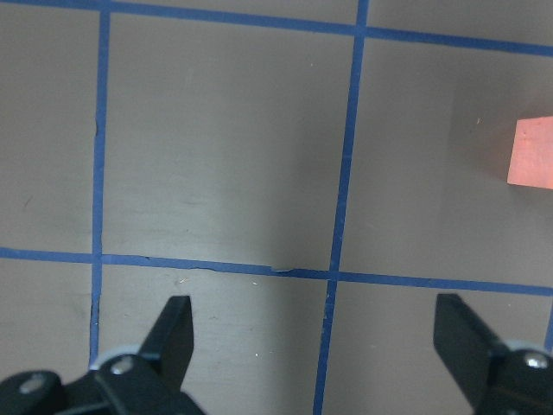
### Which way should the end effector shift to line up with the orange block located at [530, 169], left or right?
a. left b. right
b

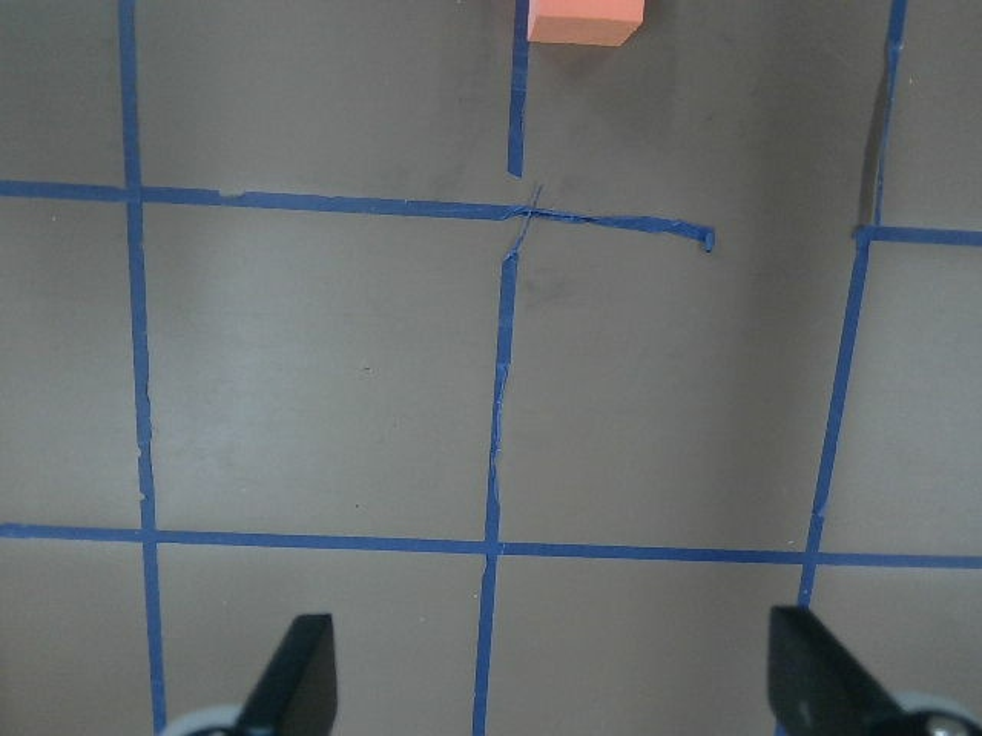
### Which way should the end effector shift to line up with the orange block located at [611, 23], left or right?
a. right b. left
a

